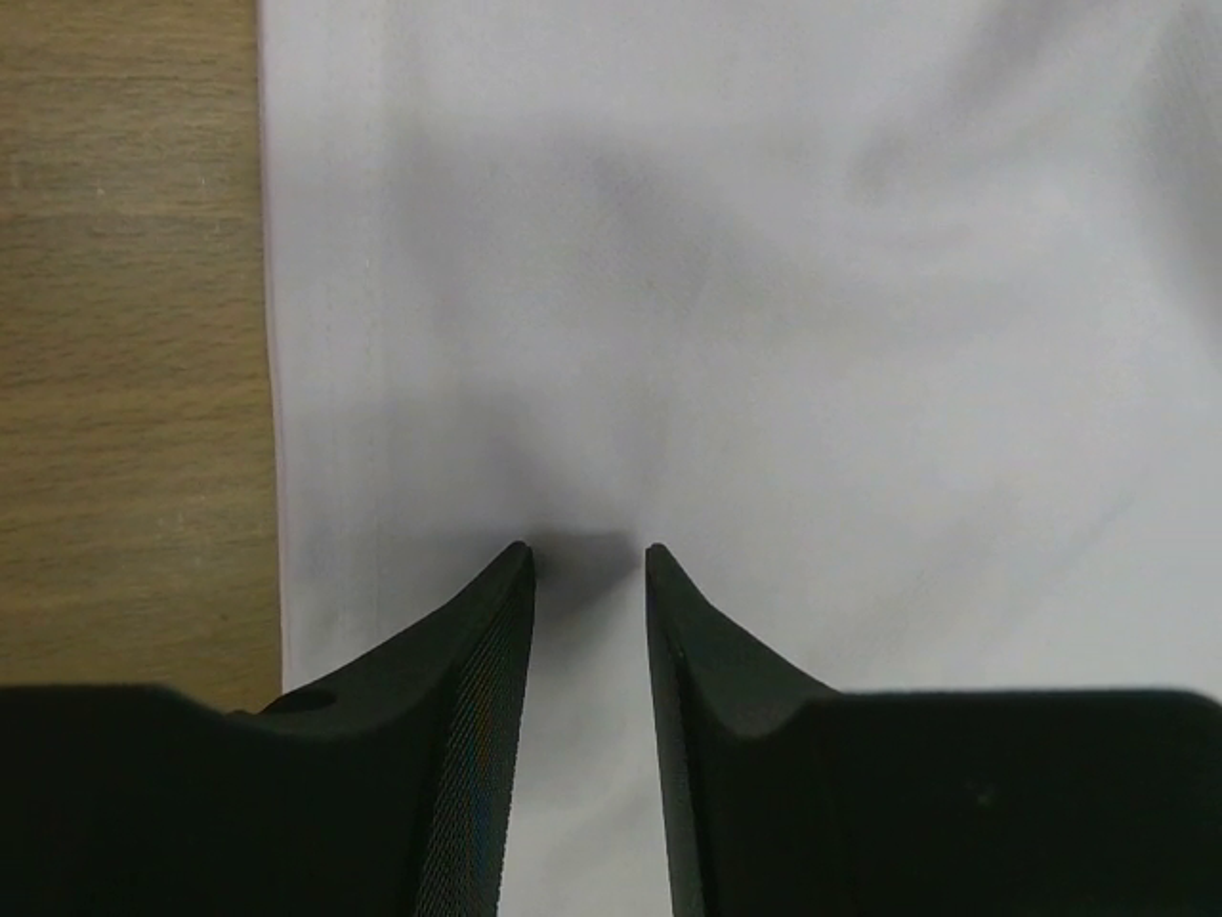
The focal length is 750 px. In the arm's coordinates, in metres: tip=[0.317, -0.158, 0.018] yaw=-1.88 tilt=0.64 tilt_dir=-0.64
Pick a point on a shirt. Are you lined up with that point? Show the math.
Shirt: at (459, 344)
Where the gripper would land if it went straight down: (577, 549)
Gap right in the picture: about -0.021 m
Gap up in the picture: about 0.043 m
Picture right, in the arm's axes = (cos(yaw), sin(yaw)) = (cos(-1.88), sin(-1.88)) = (-0.304, -0.953)
Picture up, in the arm's axes = (-sin(yaw), cos(yaw)) = (0.953, -0.304)
Move = gap right * picture right + gap up * picture up = -0.021 * (-0.304, -0.953) + 0.043 * (0.953, -0.304) = (0.047, 0.007) m
New position = tip + move = (0.317, -0.158) + (0.047, 0.007) = (0.364, -0.151) m
Distance to move = sqrt(0.047^2 + 0.007^2) = 0.048 m
Lined up (within 0.02 m)? 0.048 >= 0.02, so no
